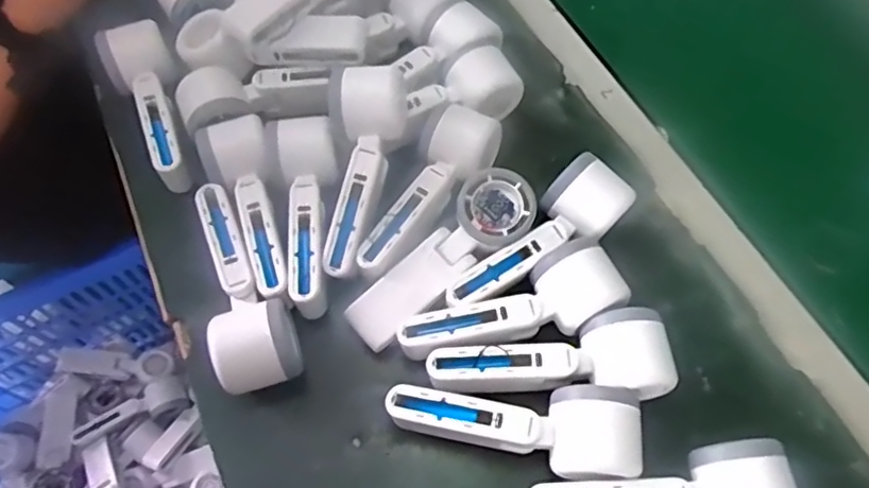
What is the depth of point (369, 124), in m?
0.477
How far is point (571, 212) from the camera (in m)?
0.458
